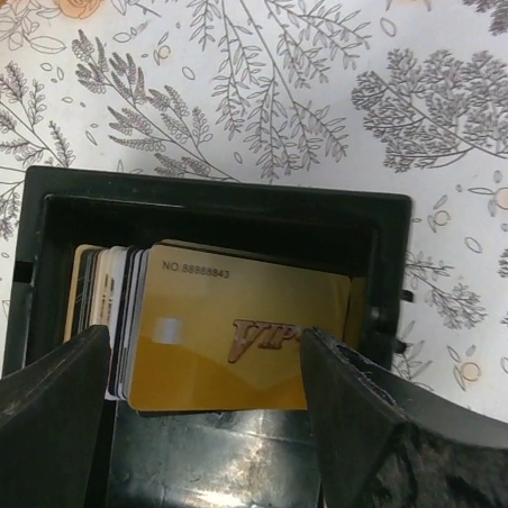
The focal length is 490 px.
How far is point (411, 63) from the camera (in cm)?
20.5
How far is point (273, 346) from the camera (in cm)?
17.8
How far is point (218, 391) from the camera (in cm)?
17.0
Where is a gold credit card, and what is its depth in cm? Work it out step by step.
Position in the image: (230, 306)
Edge pixels: (227, 410), (251, 259)
Size in the image = sqrt((251 - 227)^2 + (410 - 259)^2) = 153 px
Real size: about 5.4 cm
Distance from the camera = focal length * real size / size in the image = 490 * 5.4 / 153 = 17.3 cm
